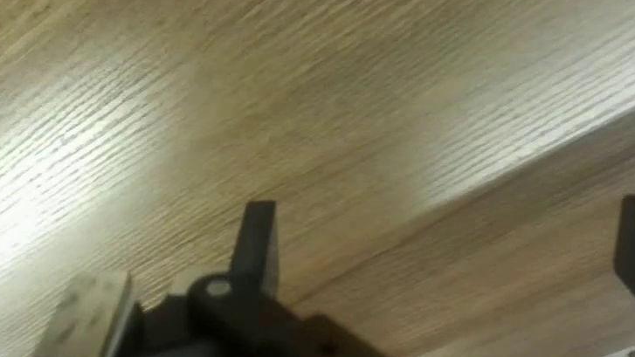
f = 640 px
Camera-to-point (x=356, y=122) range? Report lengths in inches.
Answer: 11.1
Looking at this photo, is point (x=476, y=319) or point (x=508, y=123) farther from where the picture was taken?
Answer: point (x=476, y=319)
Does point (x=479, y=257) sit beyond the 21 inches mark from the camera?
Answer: nope
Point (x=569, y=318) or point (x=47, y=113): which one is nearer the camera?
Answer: point (x=47, y=113)
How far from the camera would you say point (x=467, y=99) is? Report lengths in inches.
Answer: 10.7
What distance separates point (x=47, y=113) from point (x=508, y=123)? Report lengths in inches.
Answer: 8.0
